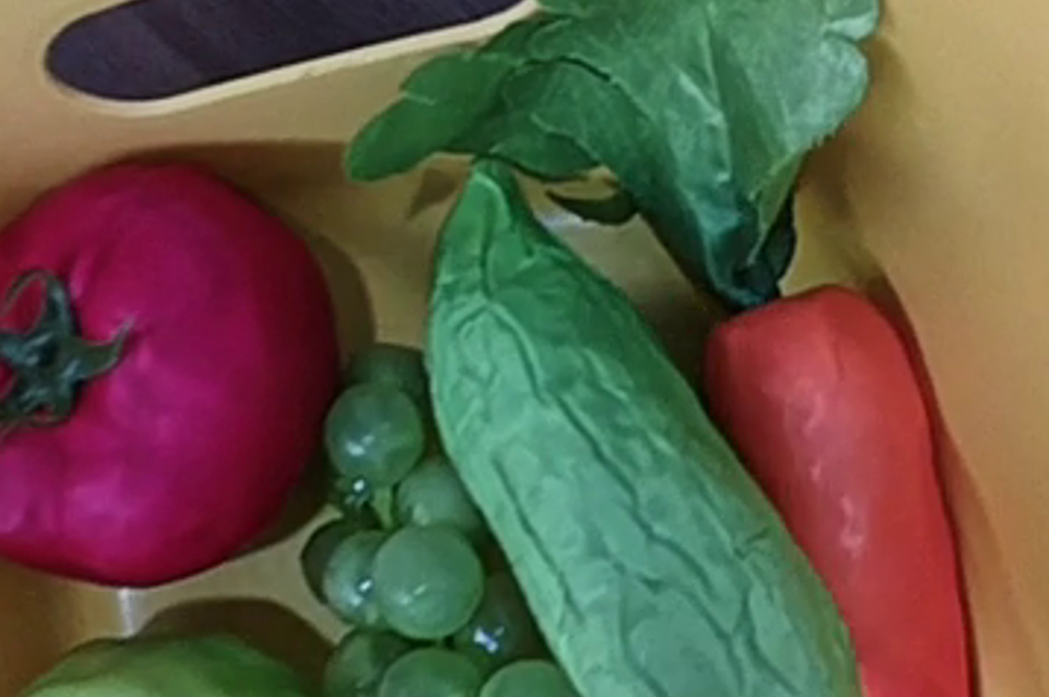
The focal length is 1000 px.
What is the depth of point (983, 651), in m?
0.17
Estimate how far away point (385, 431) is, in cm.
17.1
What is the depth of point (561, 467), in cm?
14.5
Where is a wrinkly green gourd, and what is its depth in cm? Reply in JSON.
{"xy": [692, 625], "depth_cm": 12.7}
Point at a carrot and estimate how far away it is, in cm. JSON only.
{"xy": [810, 376], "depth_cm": 16.4}
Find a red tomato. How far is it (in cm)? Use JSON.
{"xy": [133, 355], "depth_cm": 14.5}
